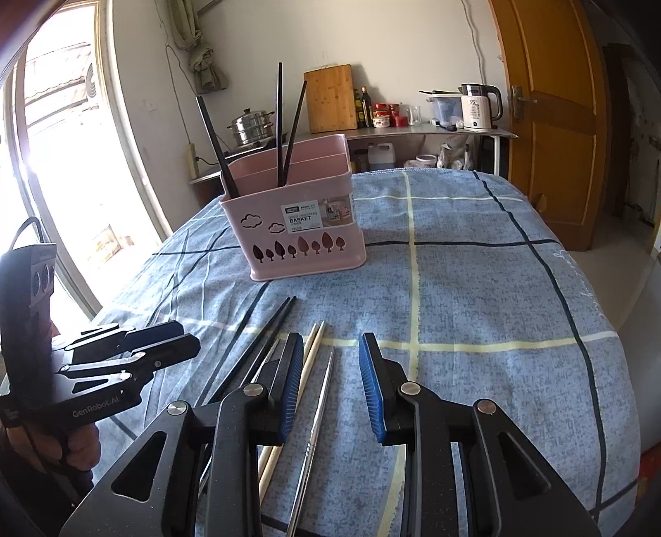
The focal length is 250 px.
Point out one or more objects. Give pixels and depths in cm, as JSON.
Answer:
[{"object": "steel chopstick", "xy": [322, 397], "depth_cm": 17.1}, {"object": "pink utensil basket", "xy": [298, 231], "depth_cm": 27.0}, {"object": "kettle", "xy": [479, 105], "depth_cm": 78.6}, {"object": "tablecloth", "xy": [496, 310], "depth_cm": 19.2}]

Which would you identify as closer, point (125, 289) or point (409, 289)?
point (409, 289)

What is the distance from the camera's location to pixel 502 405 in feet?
0.424

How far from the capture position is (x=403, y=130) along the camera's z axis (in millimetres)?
1070

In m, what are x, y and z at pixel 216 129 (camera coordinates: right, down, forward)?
(-0.832, -1.093, 1.513)

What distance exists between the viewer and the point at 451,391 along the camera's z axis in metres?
0.151

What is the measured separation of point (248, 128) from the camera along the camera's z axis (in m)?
1.225

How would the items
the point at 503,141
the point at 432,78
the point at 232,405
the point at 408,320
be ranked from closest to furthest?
the point at 232,405
the point at 408,320
the point at 503,141
the point at 432,78

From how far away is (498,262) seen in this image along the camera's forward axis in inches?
9.52

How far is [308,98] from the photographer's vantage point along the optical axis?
1299 mm

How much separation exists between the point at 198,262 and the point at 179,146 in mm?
1327

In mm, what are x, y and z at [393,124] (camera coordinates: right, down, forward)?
(367, -876, 1235)

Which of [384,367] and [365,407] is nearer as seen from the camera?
[384,367]

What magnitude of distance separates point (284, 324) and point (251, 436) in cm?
18.2

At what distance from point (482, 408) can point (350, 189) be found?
0.225m

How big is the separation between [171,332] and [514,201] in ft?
1.704

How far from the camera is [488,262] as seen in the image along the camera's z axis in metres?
0.245

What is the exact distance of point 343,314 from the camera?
0.236 m
